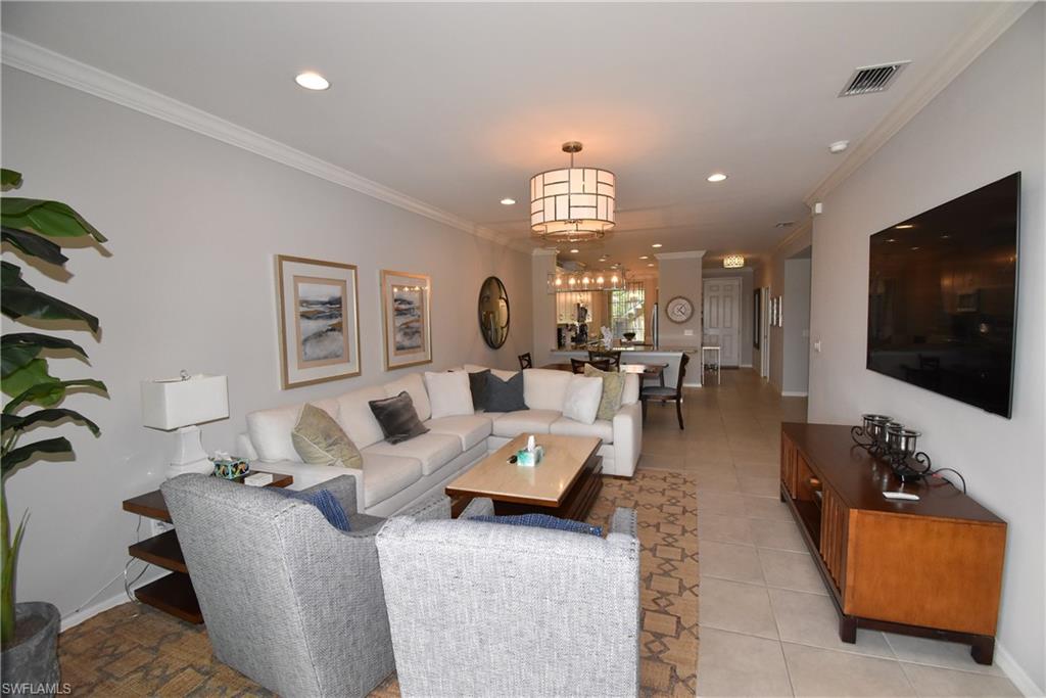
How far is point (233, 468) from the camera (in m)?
2.796
